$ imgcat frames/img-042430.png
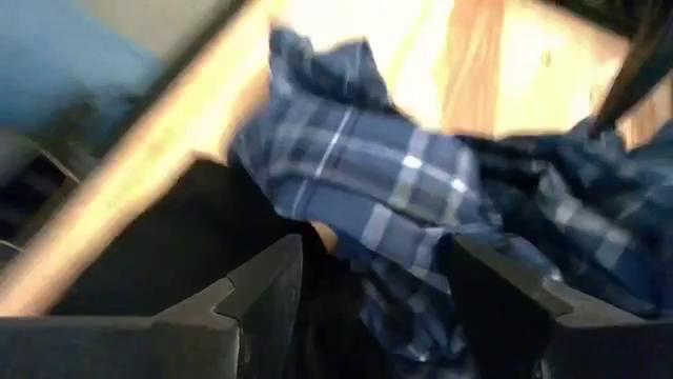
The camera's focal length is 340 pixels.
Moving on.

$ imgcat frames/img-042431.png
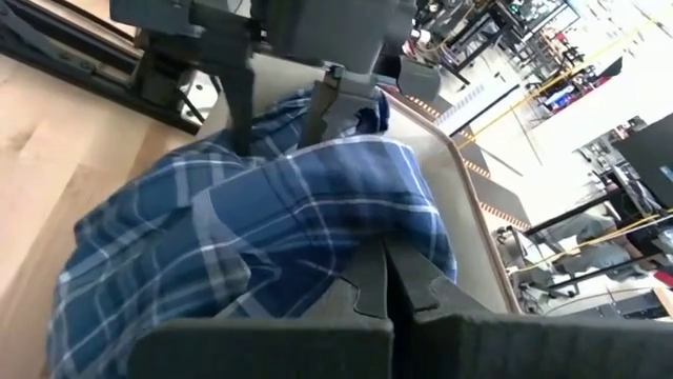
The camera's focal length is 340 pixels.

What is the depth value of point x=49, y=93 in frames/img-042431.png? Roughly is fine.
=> The depth is 0.35 metres.
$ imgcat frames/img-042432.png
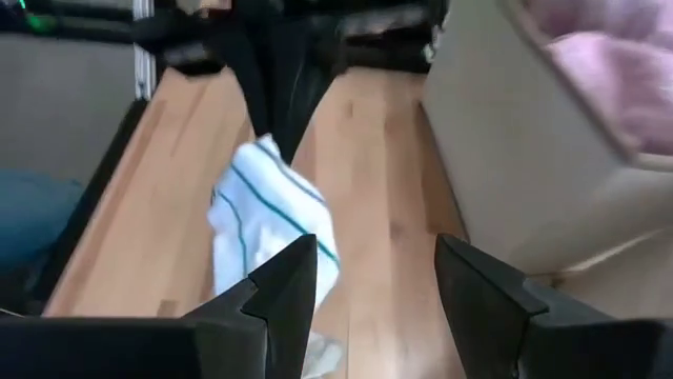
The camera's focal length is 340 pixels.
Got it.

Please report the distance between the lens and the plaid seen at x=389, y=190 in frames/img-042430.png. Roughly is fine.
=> That's 0.11 metres.
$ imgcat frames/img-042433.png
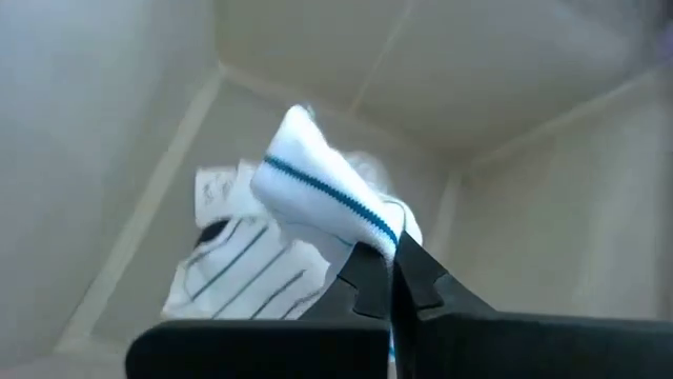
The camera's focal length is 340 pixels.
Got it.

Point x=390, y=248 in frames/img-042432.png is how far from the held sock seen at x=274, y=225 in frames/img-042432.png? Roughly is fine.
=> I get 0.23 metres.
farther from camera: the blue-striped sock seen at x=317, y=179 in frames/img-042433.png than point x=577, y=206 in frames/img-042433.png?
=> Nope.
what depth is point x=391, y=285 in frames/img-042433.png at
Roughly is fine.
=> Estimated at 0.08 metres.
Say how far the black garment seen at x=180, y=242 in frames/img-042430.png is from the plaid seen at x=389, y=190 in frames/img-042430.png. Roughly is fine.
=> The distance is about 0.14 metres.
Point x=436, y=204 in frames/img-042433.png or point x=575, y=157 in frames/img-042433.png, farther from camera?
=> I think point x=436, y=204 in frames/img-042433.png.
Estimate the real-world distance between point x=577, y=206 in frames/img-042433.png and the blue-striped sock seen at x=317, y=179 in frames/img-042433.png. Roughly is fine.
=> 0.19 metres or so.
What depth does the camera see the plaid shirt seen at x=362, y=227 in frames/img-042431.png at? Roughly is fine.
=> About 0.11 metres.
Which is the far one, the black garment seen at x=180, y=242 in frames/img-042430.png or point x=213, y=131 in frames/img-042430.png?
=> It would be point x=213, y=131 in frames/img-042430.png.
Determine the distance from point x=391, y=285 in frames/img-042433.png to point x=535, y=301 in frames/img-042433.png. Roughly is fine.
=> Estimated: 0.17 metres.
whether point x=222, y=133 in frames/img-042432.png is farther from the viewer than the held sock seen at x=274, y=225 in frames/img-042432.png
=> Yep.
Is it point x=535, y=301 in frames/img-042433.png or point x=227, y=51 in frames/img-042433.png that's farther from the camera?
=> That would be point x=227, y=51 in frames/img-042433.png.
